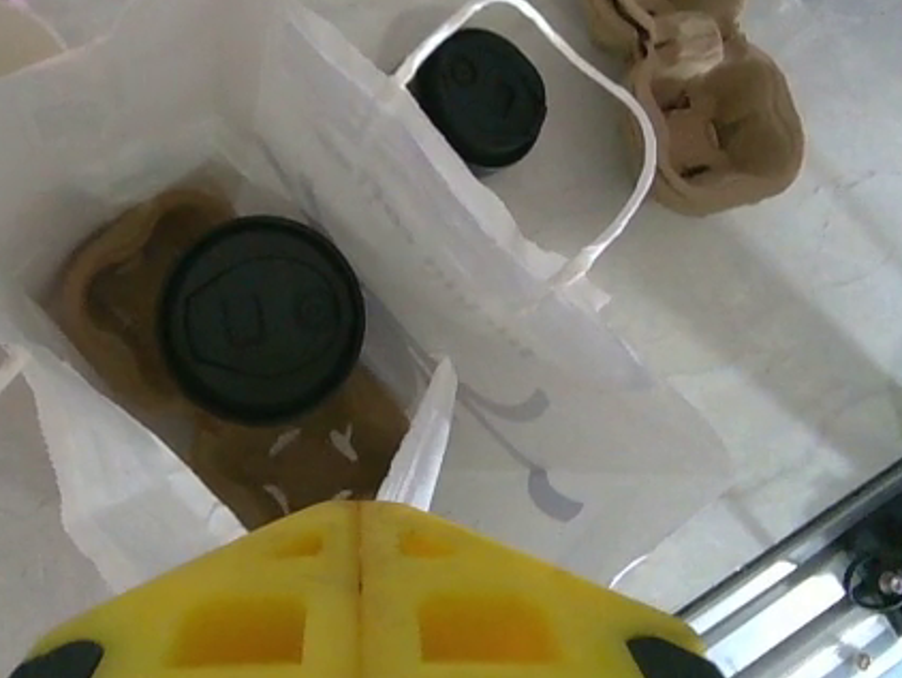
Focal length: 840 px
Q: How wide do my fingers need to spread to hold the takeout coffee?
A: 3.4 inches
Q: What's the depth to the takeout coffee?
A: 13.6 inches
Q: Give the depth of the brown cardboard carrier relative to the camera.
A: 17.2 inches
